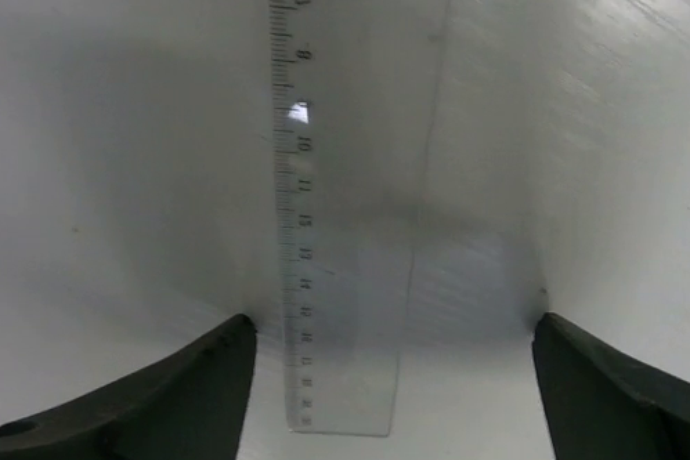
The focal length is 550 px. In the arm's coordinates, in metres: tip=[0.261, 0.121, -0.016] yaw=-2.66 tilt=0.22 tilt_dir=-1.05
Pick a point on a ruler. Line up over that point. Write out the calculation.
Ruler: at (343, 317)
Going straight down, the gripper lands at: (393, 323)
Offset right in the image ≈ -0.013 m
Offset up in the image ≈ 0.003 m
Image right, in the arm's axes = (cos(yaw), sin(yaw)) = (cos(-2.66), sin(-2.66)) = (-0.886, -0.463)
Image up, in the arm's axes = (-sin(yaw), cos(yaw)) = (0.463, -0.886)
Move = offset right · image right + offset up · image up = -0.013 · (-0.886, -0.463) + 0.003 · (0.463, -0.886) = (0.013, 0.003) m
New position = tip + move = (0.261, 0.121) + (0.013, 0.003) = (0.274, 0.124) m
Length of the move = √(0.013² + 0.003²) = 0.013 m
Lined up before the move (within 0.02 m)? 0.013 < 0.02, so yes
